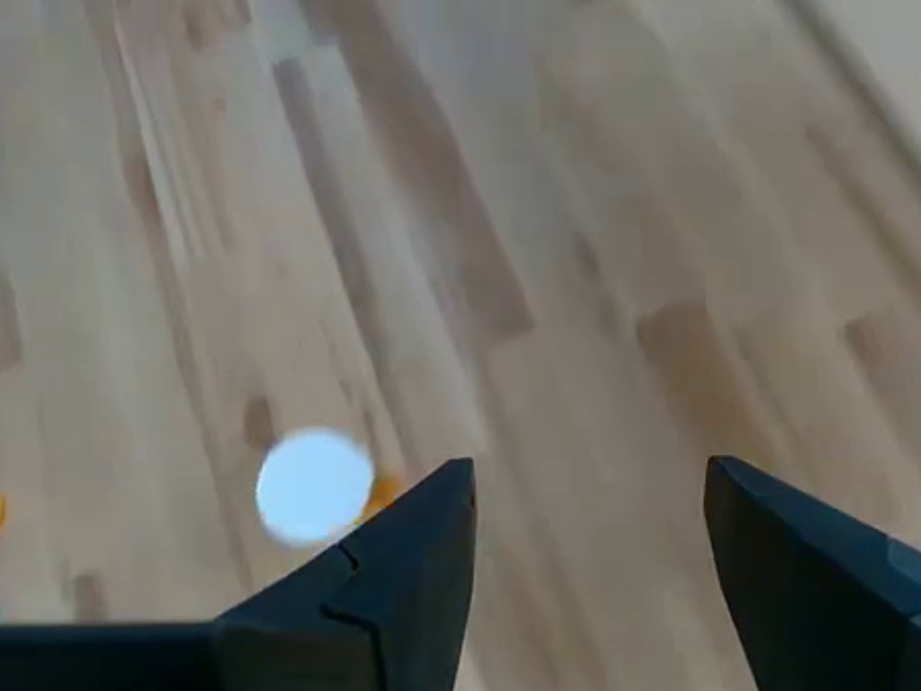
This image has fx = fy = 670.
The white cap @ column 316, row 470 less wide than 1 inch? no
